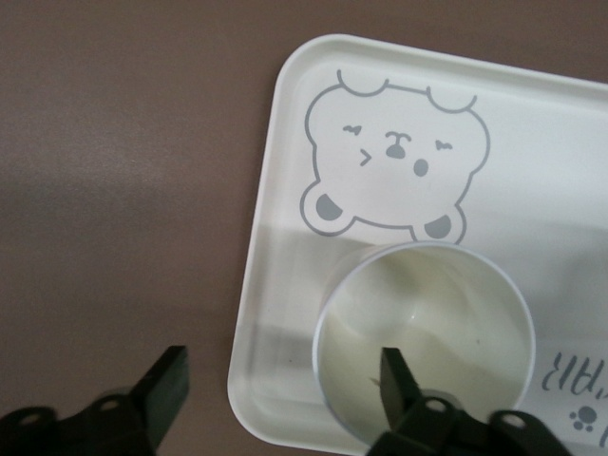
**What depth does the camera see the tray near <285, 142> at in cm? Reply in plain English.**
It's 20.1 centimeters away.

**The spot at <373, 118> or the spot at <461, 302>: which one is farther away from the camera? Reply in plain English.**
The spot at <373, 118>, by depth.

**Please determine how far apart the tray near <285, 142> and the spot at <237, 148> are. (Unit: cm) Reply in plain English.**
Looks like 2.8 centimeters.

